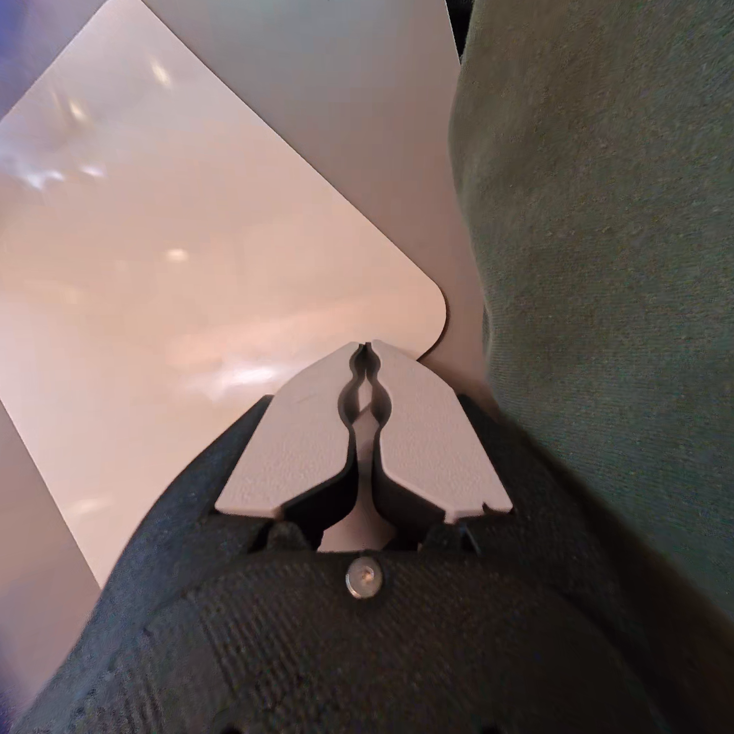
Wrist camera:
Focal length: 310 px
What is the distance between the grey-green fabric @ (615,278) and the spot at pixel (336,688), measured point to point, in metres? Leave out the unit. 0.097
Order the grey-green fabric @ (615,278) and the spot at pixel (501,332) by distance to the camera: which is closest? grey-green fabric @ (615,278)
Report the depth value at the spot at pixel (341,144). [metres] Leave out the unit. 0.164
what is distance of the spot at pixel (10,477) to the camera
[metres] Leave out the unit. 0.183
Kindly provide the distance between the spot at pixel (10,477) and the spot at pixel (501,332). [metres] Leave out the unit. 0.279
